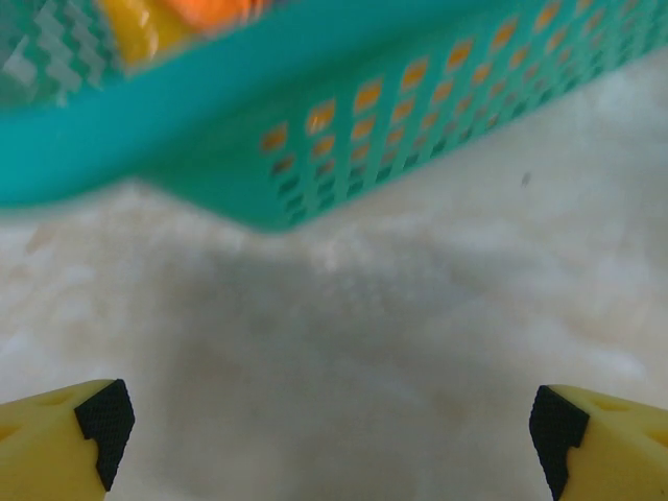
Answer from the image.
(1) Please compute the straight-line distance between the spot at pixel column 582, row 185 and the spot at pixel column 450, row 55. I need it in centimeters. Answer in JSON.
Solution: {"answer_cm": 9.8}
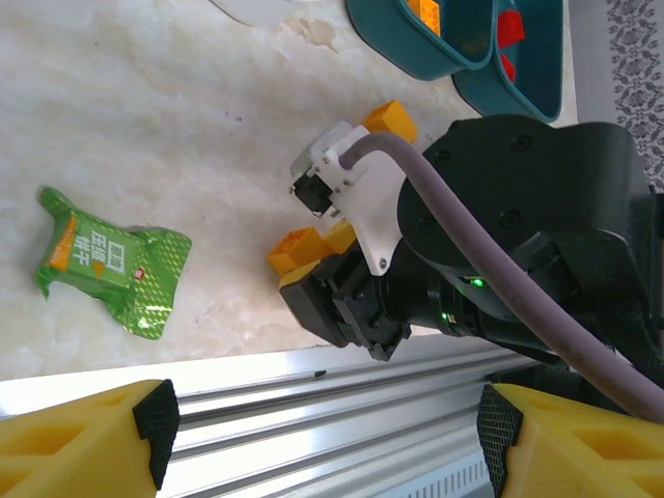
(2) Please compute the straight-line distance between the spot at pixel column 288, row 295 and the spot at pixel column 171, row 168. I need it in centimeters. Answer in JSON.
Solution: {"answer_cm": 11.6}
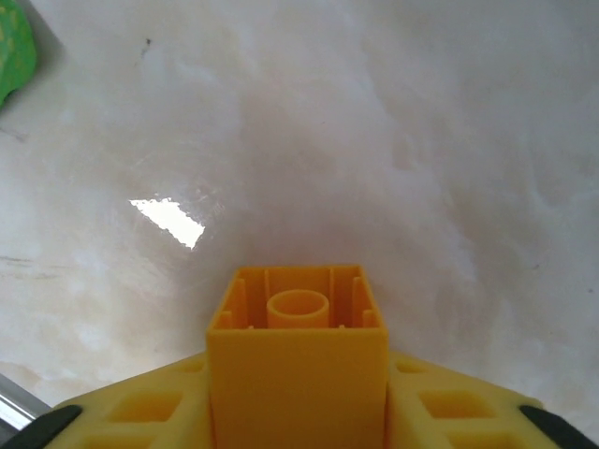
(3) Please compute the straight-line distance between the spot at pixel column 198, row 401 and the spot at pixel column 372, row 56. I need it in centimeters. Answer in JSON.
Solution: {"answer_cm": 7.8}
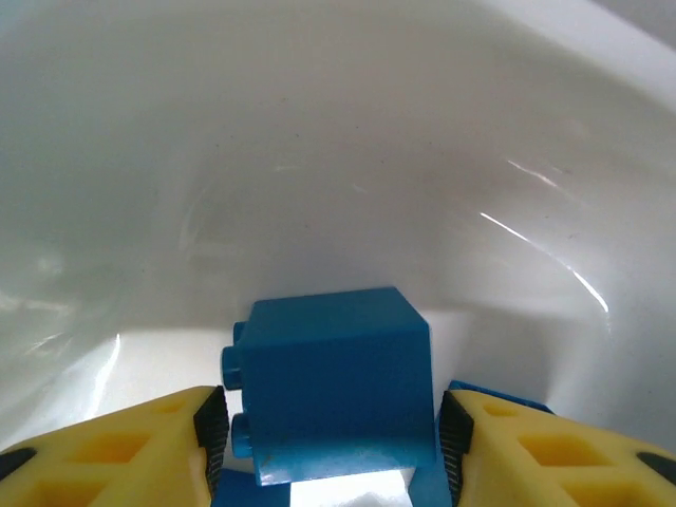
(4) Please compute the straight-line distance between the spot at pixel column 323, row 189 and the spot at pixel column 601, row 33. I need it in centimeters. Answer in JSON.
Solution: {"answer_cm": 8.4}
